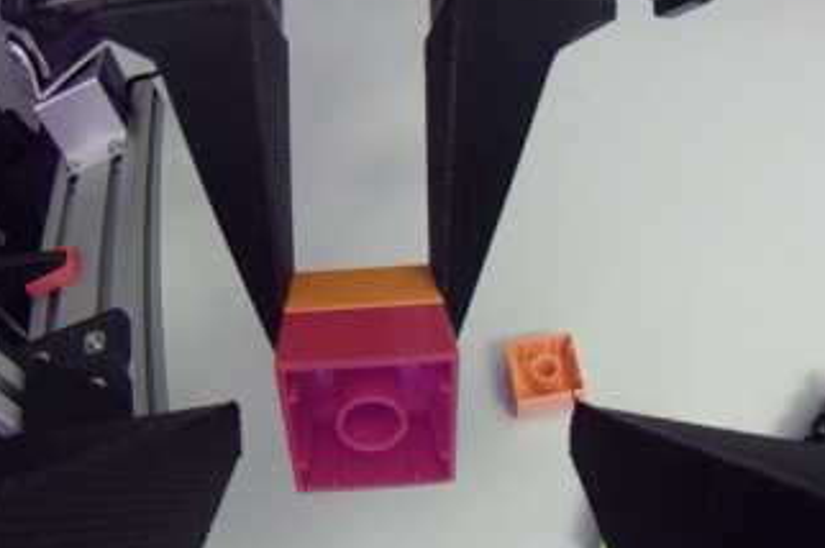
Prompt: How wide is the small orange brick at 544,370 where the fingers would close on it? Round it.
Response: 3 centimeters

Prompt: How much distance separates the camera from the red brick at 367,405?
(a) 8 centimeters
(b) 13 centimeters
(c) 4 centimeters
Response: b

